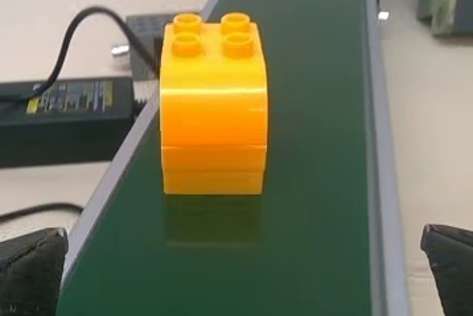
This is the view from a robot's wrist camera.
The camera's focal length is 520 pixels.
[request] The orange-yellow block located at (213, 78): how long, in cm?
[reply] 6 cm
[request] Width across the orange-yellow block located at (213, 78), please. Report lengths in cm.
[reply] 3 cm
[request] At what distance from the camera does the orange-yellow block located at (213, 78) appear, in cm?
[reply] 15 cm
